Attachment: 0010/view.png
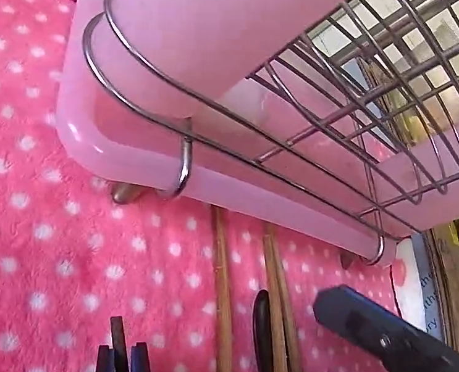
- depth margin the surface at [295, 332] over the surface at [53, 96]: 4 cm
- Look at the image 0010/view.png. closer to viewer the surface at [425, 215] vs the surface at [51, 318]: The surface at [51, 318]
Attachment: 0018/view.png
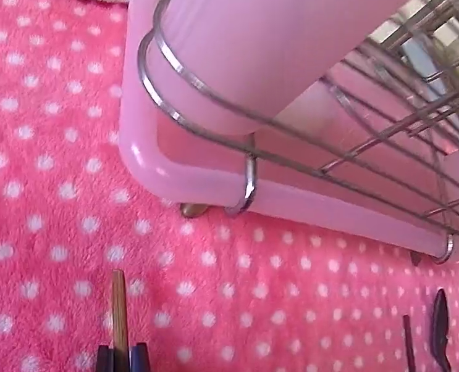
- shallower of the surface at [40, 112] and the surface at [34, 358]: The surface at [34, 358]
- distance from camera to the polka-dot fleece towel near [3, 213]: 13 cm
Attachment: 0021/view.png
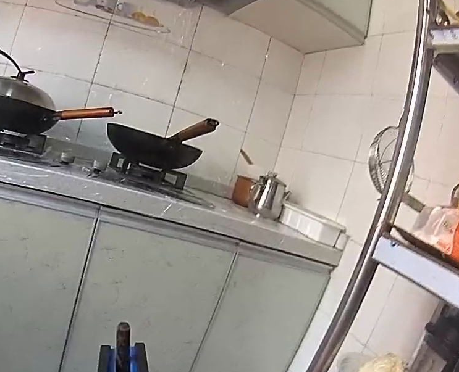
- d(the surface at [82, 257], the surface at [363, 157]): 94 cm
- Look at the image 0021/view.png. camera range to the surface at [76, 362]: 91 cm
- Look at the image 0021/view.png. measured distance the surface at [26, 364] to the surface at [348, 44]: 158 cm
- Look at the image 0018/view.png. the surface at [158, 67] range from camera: 13 cm
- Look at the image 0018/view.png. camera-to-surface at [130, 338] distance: 14 cm
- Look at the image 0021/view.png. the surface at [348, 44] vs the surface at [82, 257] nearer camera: The surface at [82, 257]
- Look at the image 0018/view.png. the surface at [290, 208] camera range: 17 cm
